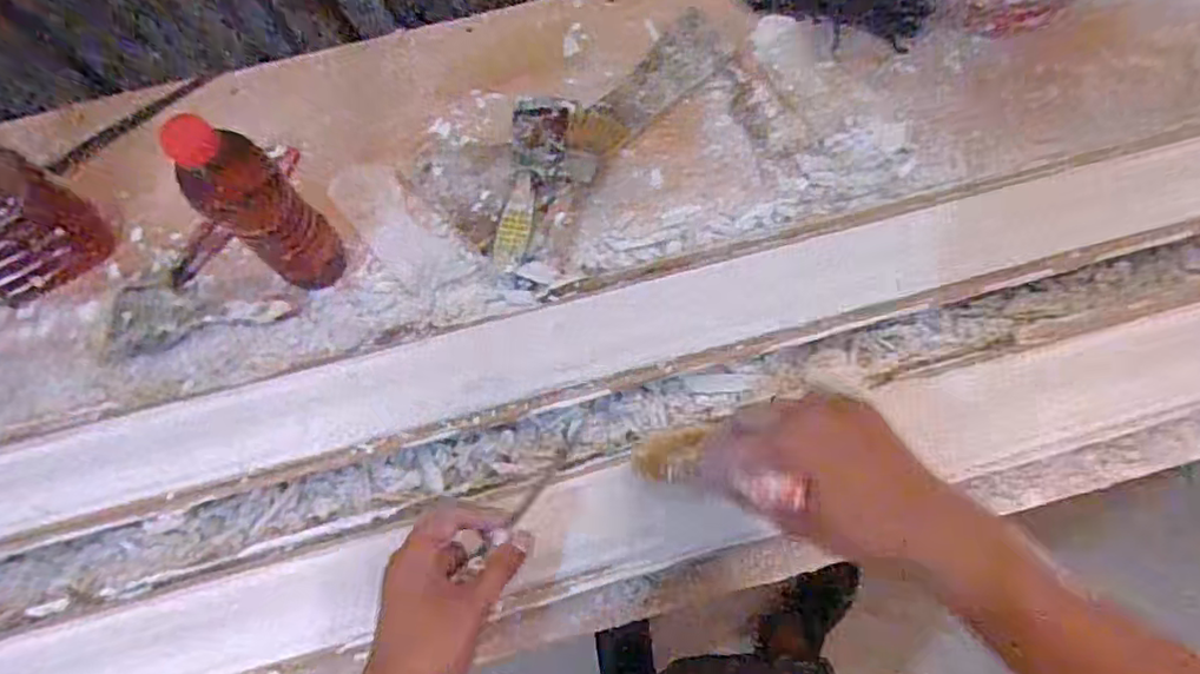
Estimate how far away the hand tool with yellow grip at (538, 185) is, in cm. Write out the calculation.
Endpoints: (543, 97), (514, 269)
Physical size: about 16.2 cm
Size in the image = sqrt((543 - 514)^2 + (269 - 97)^2) = 174 px
Focal length: about 710 px
Distance from the camera = focal length * physical size / size in the image = 710 * 16.2 / 174 = 66.1 cm
